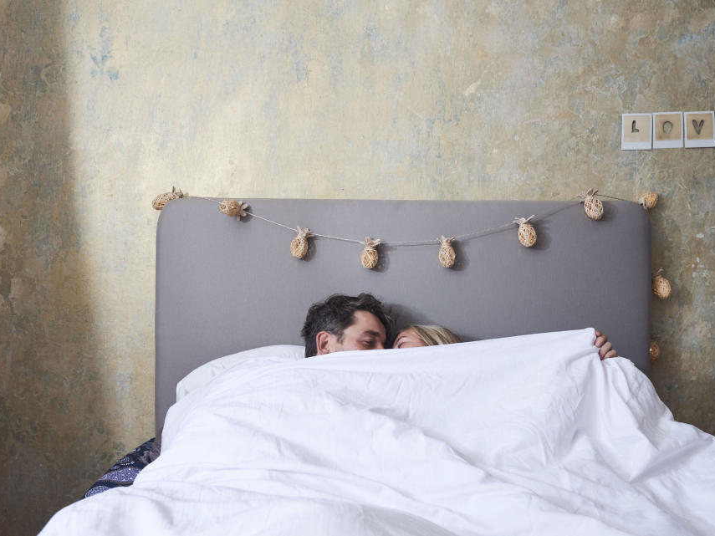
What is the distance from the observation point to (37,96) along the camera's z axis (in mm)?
1815

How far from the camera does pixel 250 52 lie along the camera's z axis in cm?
179

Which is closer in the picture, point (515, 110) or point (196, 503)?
point (196, 503)

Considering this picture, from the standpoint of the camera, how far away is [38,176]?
71.7 inches

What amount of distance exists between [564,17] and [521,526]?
1597 mm

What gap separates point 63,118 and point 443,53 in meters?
1.32

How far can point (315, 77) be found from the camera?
1.79 metres

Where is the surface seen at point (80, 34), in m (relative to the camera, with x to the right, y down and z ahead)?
(-0.95, -0.80, 1.81)

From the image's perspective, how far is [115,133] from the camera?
71.2 inches

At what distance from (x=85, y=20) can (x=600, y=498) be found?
2043mm

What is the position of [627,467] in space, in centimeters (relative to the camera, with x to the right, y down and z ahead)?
(54, 40, 105)

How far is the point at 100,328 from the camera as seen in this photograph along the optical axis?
1836 millimetres

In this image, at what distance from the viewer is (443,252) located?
1.59 m

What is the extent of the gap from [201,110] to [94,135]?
1.25 ft

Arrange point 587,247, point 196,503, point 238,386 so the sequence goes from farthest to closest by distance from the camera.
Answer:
point 587,247 > point 238,386 > point 196,503

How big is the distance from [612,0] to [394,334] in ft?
4.33

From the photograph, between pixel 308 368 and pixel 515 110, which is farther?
pixel 515 110

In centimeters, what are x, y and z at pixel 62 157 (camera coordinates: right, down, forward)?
(-102, -38, 182)

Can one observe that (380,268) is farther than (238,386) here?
Yes

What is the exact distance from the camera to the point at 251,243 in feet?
5.44

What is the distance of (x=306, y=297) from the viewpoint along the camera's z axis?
1.65m

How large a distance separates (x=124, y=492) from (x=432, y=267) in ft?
3.39

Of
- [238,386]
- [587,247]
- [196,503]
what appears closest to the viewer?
[196,503]
